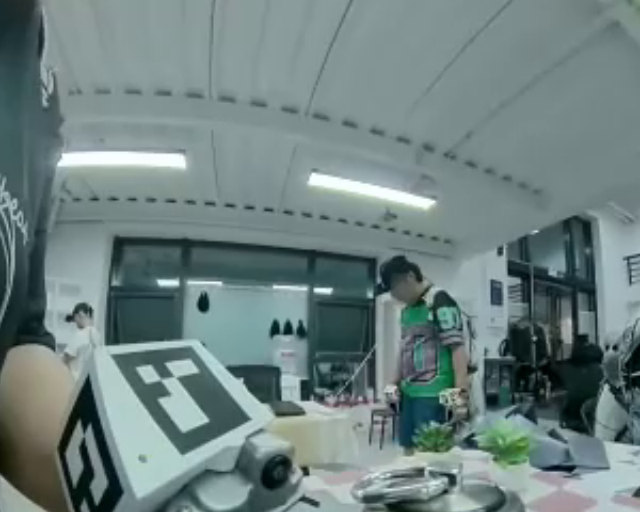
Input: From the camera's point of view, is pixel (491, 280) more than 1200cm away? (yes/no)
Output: no
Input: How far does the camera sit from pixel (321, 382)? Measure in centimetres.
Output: approximately 411.5cm
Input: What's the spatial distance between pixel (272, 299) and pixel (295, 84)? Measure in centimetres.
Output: approximately 273.8cm
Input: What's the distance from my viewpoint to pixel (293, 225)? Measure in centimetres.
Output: approximately 444.9cm
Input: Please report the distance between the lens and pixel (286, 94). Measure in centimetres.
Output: approximately 248.3cm
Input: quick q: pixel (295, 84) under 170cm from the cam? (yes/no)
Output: no
